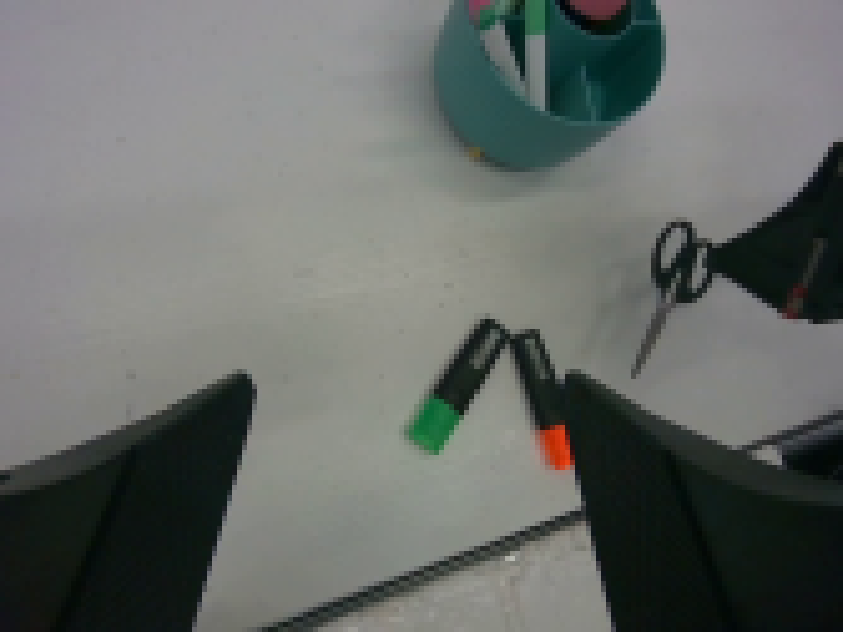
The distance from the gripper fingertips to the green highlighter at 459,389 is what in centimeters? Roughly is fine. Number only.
21

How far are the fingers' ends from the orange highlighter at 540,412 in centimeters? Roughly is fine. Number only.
25

